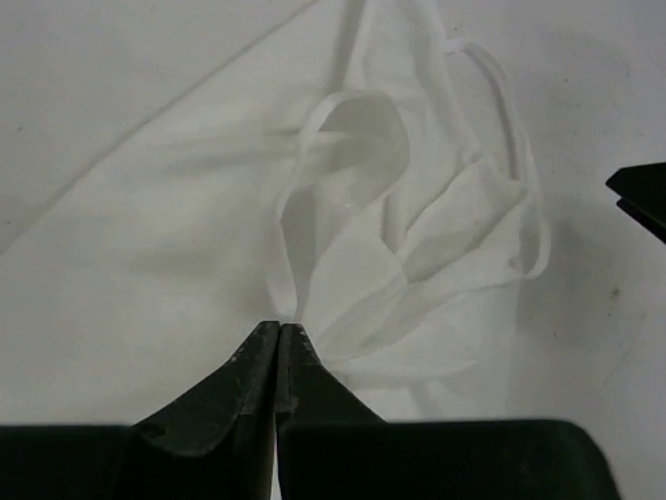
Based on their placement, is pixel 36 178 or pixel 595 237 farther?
pixel 595 237

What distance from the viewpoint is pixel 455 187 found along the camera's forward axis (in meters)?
0.33

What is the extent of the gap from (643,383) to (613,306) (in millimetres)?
60

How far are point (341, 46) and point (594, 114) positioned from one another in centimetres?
21.7

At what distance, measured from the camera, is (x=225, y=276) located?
25.4cm

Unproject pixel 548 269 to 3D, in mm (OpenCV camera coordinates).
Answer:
(144, 13, 359)

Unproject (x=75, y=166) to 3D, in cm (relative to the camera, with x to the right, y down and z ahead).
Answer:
(-11.8, -3.8, 23.1)

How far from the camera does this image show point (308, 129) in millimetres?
292

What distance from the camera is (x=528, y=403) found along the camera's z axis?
329mm

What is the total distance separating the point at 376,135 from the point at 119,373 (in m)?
0.19

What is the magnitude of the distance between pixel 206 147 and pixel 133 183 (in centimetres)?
4.2

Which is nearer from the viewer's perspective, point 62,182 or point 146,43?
point 62,182

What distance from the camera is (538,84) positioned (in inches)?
15.34

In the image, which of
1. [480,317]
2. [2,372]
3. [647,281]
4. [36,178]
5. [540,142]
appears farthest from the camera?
[647,281]

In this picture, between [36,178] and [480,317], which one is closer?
[36,178]

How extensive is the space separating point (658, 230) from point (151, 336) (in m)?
0.29

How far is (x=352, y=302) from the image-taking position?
279 mm

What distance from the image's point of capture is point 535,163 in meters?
0.37

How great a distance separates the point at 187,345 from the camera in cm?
23.9

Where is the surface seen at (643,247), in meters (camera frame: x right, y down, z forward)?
(0.235, -0.001, 0.411)

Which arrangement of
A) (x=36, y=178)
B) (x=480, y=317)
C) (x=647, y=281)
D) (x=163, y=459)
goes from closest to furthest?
(x=163, y=459) < (x=36, y=178) < (x=480, y=317) < (x=647, y=281)

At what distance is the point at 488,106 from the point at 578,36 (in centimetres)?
12.4

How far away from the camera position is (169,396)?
0.23 metres
